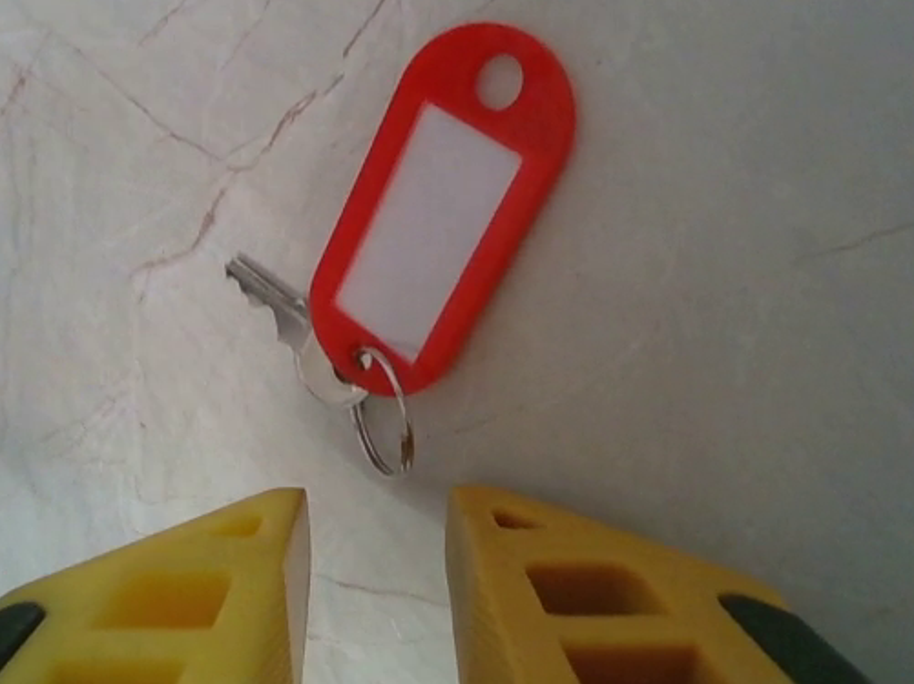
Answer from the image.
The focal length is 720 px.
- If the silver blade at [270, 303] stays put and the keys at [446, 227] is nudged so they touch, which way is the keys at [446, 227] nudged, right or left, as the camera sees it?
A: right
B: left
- B
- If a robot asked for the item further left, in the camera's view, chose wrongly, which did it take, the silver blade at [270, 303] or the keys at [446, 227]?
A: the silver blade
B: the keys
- B
